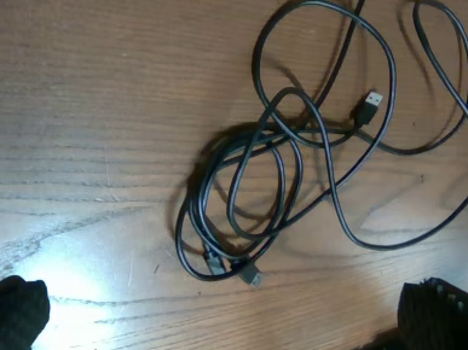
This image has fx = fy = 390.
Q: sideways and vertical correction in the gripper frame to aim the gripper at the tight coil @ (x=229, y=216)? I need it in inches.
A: Move 0.1 inches to the right and 3.6 inches down.
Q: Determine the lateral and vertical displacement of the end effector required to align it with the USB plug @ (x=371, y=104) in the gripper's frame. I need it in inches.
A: Aligning the claw with the USB plug @ (x=371, y=104) in the tool frame takes 5.0 inches to the right and 1.2 inches down.
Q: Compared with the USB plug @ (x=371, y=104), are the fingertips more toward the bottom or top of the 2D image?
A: The fingertips are nearer the bottom of the 2D image than the USB plug @ (x=371, y=104).
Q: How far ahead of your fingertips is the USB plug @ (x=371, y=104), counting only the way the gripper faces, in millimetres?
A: Estimated 254 millimetres.
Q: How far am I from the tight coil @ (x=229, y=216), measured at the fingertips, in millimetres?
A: It measures 195 millimetres.
